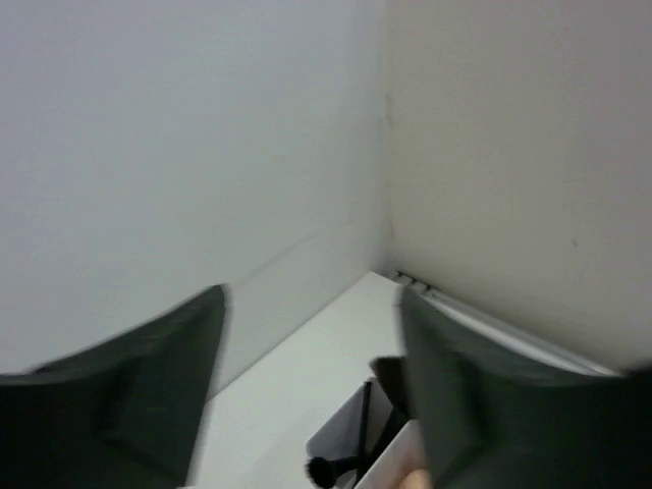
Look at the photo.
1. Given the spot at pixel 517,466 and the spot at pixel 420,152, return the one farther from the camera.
The spot at pixel 420,152.
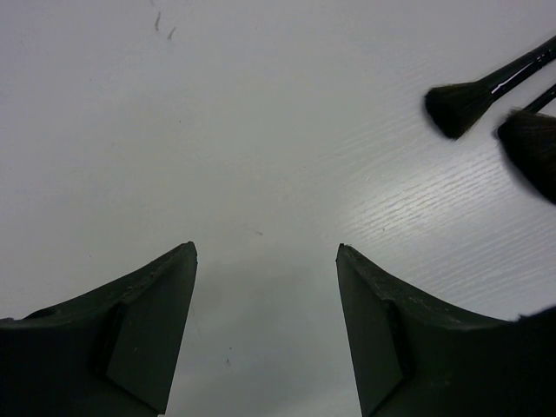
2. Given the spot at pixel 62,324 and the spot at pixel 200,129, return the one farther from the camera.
The spot at pixel 200,129.
